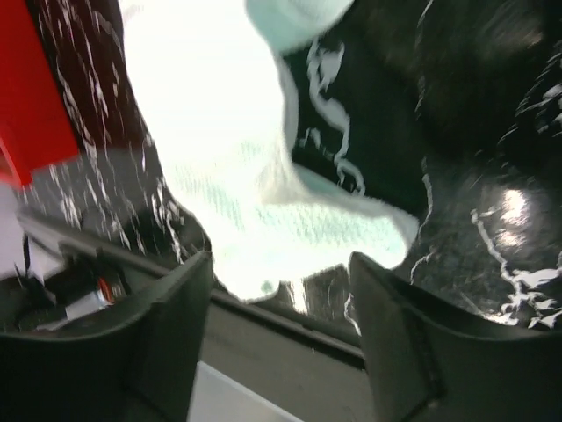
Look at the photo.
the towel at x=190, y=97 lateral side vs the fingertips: left
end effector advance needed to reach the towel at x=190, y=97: 6.0 inches
